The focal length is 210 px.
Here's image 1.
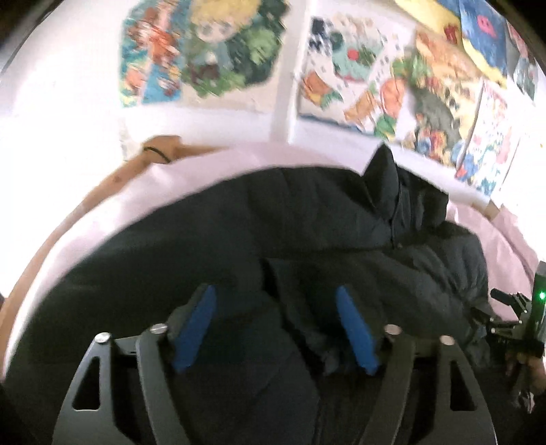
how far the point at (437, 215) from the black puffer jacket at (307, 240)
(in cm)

31.4 centimetres

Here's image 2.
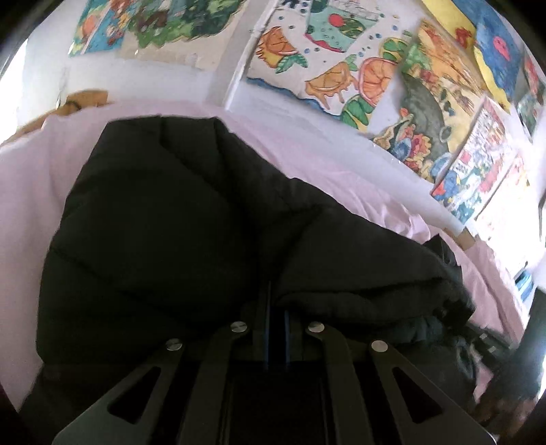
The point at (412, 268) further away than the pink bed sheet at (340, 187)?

nope

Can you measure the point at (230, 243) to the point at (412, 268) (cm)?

12.7 centimetres

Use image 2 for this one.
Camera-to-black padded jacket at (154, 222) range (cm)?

10.3 centimetres

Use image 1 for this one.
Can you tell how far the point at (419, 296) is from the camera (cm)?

22.5 centimetres

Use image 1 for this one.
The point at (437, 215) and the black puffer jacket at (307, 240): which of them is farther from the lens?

the point at (437, 215)

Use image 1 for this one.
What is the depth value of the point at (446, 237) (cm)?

32.2 centimetres

